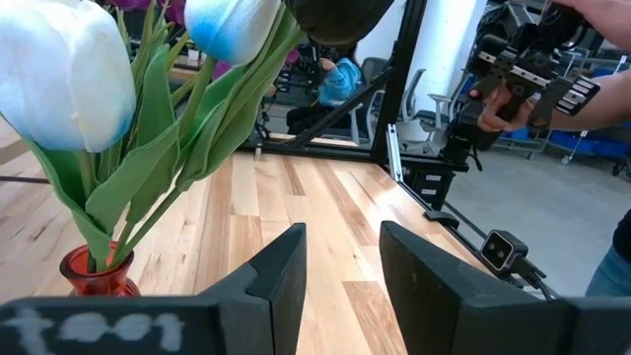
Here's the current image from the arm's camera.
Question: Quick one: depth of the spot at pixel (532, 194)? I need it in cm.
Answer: about 373.0 centimeters

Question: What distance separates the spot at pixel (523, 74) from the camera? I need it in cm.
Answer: about 42.0 centimeters

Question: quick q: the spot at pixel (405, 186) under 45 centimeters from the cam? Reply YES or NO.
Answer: NO

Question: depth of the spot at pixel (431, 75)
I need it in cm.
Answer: about 430.7 centimeters

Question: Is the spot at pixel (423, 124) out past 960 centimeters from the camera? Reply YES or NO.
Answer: NO

